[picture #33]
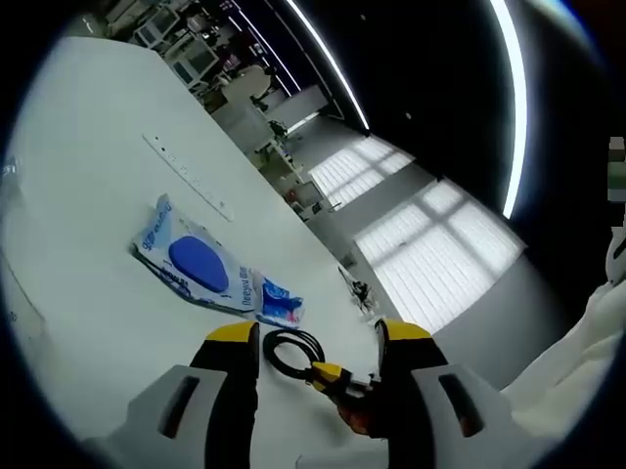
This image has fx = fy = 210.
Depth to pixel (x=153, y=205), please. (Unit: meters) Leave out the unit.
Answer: 0.23
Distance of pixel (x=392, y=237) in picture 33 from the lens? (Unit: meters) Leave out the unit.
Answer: 2.62
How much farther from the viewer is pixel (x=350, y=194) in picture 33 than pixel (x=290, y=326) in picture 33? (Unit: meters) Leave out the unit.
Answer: 3.09
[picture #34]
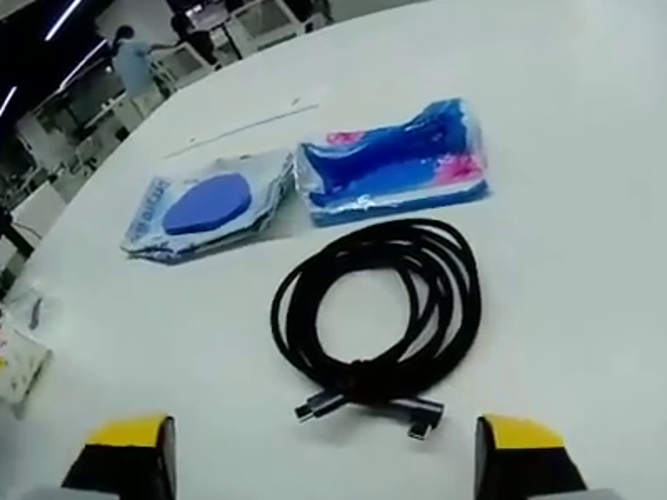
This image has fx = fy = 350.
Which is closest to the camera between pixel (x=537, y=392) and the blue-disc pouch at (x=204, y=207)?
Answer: pixel (x=537, y=392)
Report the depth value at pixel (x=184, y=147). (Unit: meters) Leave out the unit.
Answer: 0.53
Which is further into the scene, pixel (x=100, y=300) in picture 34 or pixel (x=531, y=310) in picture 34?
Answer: pixel (x=100, y=300) in picture 34
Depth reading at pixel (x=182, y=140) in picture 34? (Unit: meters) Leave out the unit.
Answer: 0.56
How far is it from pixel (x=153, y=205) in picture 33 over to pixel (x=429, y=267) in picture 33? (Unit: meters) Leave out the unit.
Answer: 2.49
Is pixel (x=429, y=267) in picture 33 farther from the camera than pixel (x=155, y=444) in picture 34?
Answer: yes
